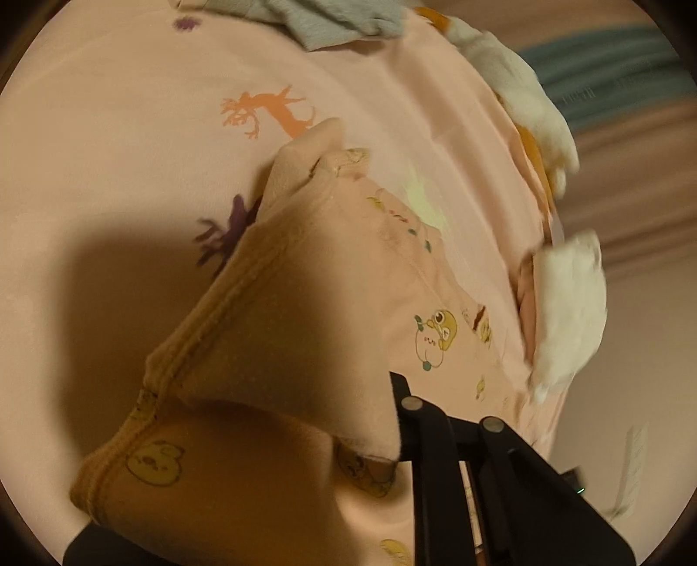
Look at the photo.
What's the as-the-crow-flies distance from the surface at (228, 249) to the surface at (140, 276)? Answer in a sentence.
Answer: They're about 39 mm apart.
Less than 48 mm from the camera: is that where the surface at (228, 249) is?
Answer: No.
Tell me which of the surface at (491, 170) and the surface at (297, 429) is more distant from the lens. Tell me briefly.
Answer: the surface at (491, 170)
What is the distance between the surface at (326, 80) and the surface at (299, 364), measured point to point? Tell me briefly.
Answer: approx 229 mm
